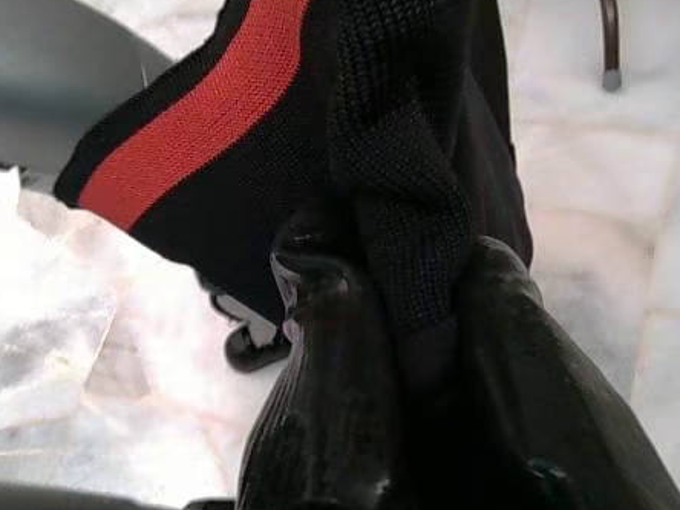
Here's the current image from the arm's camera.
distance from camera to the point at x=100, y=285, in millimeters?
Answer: 946 mm
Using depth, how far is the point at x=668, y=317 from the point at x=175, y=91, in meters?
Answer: 0.826 m
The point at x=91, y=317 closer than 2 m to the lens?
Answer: yes
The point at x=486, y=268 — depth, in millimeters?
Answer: 74 mm
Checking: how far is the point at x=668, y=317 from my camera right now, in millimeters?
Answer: 793 mm
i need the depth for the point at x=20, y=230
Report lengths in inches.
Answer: 39.7 in
